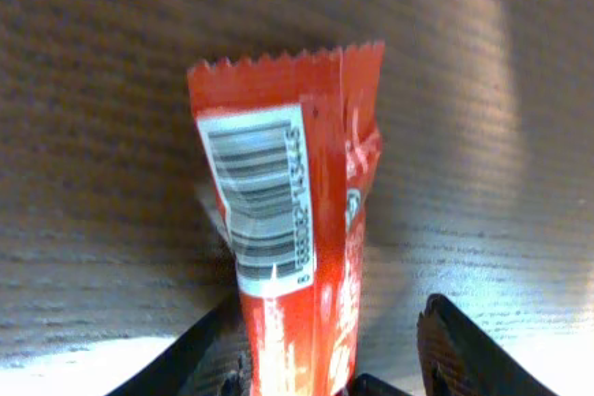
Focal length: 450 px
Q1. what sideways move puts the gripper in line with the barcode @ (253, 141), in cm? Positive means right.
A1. -1.0

